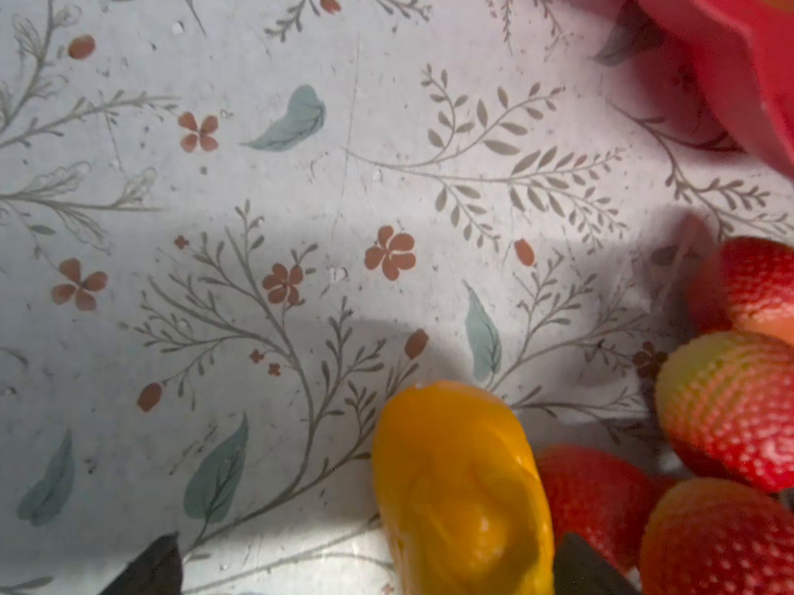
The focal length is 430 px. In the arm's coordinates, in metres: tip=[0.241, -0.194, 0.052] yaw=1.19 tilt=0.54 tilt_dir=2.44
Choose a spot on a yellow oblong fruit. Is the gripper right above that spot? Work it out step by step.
Yellow oblong fruit: at (464, 512)
Where the gripper would land: (337, 493)
Gap right in the image ~ 0.023 m
Gap up in the image ~ 0.010 m (measured in the arm's xy plane; from this camera angle, the point appears below the landing spot)
Image right, in the arm's axes = (cos(yaw), sin(yaw)) = (cos(1.19), sin(1.19)) = (0.372, 0.928)
Image up, in the arm's axes = (-sin(yaw), cos(yaw)) = (-0.928, 0.372)
Move = gap right * image right + gap up * image up = 0.023 * (0.372, 0.928) + 0.010 * (-0.928, 0.372) = (-0.001, 0.025) m
Goal = tip + move = (0.241, -0.194) + (-0.001, 0.025) = (0.240, -0.169) m
Distance to move = sqrt((-0.001)**2 + 0.025**2) = 0.025 m
Lined up (within 0.02 m)? 0.025 >= 0.02, so no
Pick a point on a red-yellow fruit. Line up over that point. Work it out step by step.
Red-yellow fruit: at (750, 407)
Where the gripper would land: (337, 493)
Gap right in the image ~ 0.090 m
Gap up in the image ~ 0.032 m
Image right, in the arm's axes = (cos(yaw), sin(yaw)) = (cos(1.19), sin(1.19)) = (0.372, 0.928)
Image up, in the arm's axes = (-sin(yaw), cos(yaw)) = (-0.928, 0.372)
Move = gap right * image right + gap up * image up = 0.090 * (0.372, 0.928) + 0.032 * (-0.928, 0.372) = (0.004, 0.095) m
Goal = tip + move = (0.241, -0.194) + (0.004, 0.095) = (0.245, -0.099) m
Distance to move = sqrt(0.004**2 + 0.095**2) = 0.095 m
Lined up before moving (within 0.02 m)? 0.095 >= 0.02, so no
